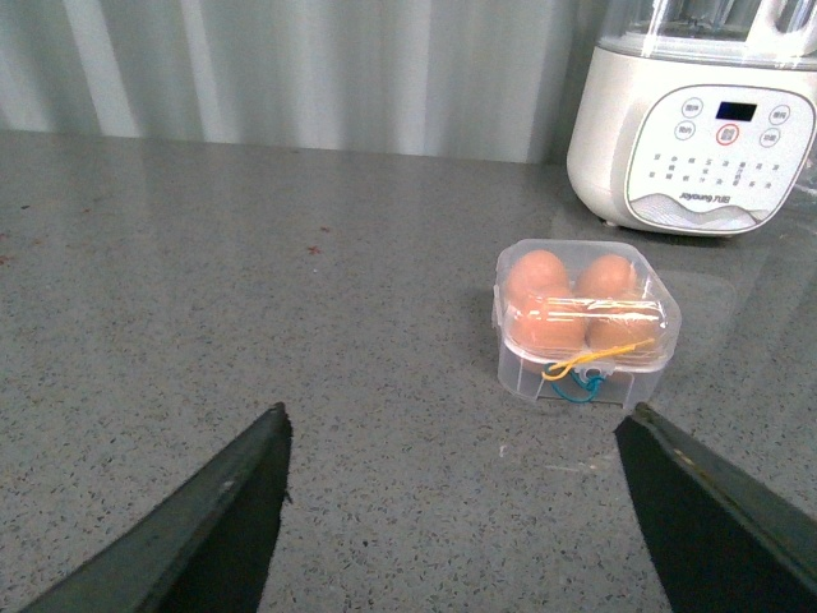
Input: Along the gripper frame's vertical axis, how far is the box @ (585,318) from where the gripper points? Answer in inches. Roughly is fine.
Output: 3 inches down
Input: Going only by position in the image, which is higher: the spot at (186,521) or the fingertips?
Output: the fingertips
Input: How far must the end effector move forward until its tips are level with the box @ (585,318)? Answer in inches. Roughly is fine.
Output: 7 inches
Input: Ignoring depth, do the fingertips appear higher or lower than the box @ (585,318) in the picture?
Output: lower
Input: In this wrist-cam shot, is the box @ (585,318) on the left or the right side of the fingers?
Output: right
